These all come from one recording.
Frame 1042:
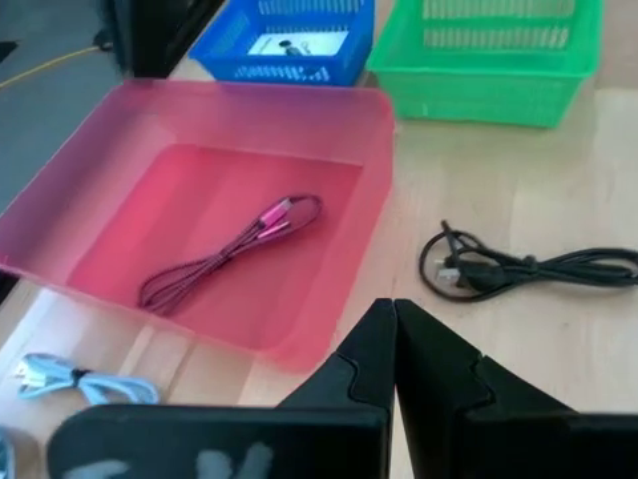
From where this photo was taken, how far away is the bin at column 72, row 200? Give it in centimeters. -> Somewhere near 36.4 centimeters.
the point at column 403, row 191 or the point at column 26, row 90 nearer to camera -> Pretty sure it's the point at column 403, row 191.
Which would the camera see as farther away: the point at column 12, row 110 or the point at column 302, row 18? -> My answer is the point at column 12, row 110.
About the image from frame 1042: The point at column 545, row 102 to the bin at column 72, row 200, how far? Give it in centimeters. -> Straight line: 37.3 centimeters.
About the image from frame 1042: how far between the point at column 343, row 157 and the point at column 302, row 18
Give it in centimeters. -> Somewhere around 18.8 centimeters.
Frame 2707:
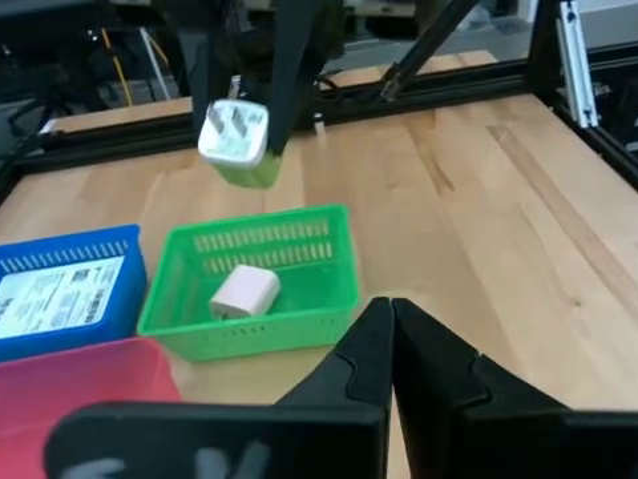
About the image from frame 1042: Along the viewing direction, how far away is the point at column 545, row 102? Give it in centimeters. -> It's about 28.9 centimeters away.
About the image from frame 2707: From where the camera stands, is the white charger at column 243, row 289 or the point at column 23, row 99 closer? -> The white charger at column 243, row 289 is closest.
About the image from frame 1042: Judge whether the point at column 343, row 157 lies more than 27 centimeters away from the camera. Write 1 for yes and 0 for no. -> 1
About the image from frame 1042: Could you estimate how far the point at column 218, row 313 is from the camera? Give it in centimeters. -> 30.2 centimeters or so.
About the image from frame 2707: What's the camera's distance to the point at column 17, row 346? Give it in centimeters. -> That's 31.5 centimeters.
